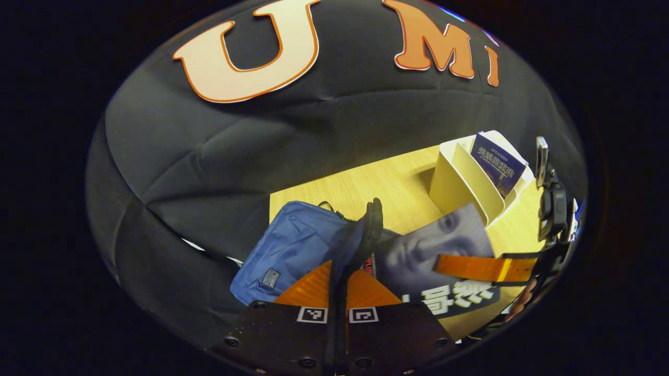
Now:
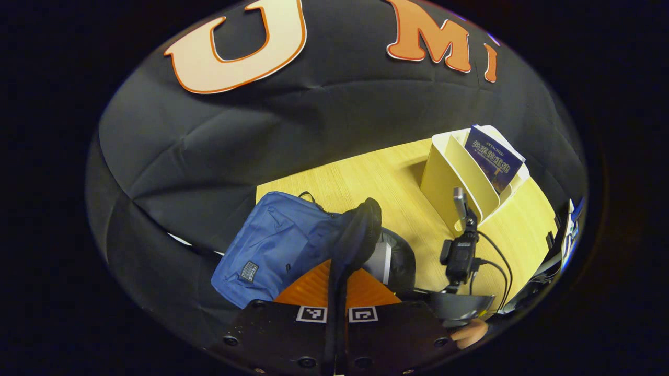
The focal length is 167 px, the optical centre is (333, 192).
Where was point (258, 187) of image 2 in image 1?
[271, 194]
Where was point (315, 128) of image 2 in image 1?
[329, 138]
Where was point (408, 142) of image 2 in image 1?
[417, 150]
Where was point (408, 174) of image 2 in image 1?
[418, 181]
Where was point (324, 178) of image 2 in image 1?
[336, 186]
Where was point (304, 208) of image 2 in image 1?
[325, 216]
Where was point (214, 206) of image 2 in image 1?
[228, 213]
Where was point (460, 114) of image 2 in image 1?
[465, 120]
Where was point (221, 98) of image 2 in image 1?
[236, 108]
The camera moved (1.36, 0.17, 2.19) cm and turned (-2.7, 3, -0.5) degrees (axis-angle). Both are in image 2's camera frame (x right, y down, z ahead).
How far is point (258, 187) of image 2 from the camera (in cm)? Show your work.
Match in image 1: (271, 194)
Lens distortion: small
Corrected for the turn = (271, 194) rotated by (2.7, -3, 0.5) degrees = (261, 185)
Shift in x = 261 − 258 = 3 px, too small to triangulate
Depth by eye ≈ 61.0 cm
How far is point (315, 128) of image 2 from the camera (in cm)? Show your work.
Match in image 1: (329, 138)
Lens distortion: too large to triangulate
Depth by eye ≈ 43.3 cm
